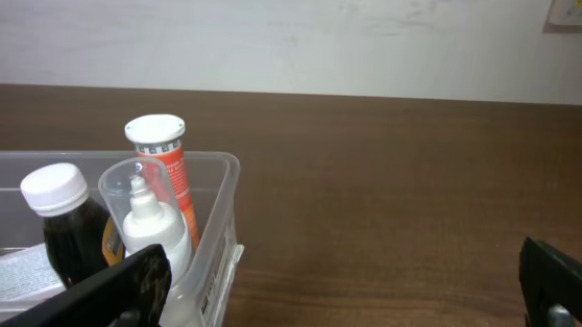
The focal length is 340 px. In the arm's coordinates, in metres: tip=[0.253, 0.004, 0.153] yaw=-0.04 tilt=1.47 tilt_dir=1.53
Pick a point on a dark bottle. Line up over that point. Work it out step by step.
Dark bottle: pixel (81, 237)
Spot straight below the gripper: below the image
Error right in the image: about -0.160 m
Error up in the image: about 0.090 m
Image right, in the arm's axes = (cos(yaw), sin(yaw)) = (cos(-0.04), sin(-0.04)) = (0.999, -0.040)
Image up, in the arm's axes = (-sin(yaw), cos(yaw)) = (0.040, 0.999)
Move = error right * image right + error up * image up = -0.160 * (0.999, -0.040) + 0.090 * (0.040, 0.999) = (-0.156, 0.096) m
Goal = tip + move = (0.253, 0.004) + (-0.156, 0.096) = (0.097, 0.100) m
Length of the move = sqrt((-0.156)^2 + 0.096^2) = 0.183 m
Already lined up (within 0.02 m)? 0.183 >= 0.02, so no
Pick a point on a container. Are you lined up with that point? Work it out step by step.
Container: pixel (200, 292)
Spot straight below the gripper: below the image
Error right in the image: about -0.067 m
Error up in the image: about 0.048 m
Image right, in the arm's axes = (cos(yaw), sin(yaw)) = (cos(-0.04), sin(-0.04)) = (0.999, -0.040)
Image up, in the arm's axes = (-sin(yaw), cos(yaw)) = (0.040, 0.999)
Move = error right * image right + error up * image up = -0.067 * (0.999, -0.040) + 0.048 * (0.040, 0.999) = (-0.065, 0.051) m
Goal = tip + move = (0.253, 0.004) + (-0.065, 0.051) = (0.188, 0.055) m
Length of the move = sqrt((-0.065)^2 + 0.051^2) = 0.083 m
Lined up (within 0.02 m)? 0.083 >= 0.02, so no
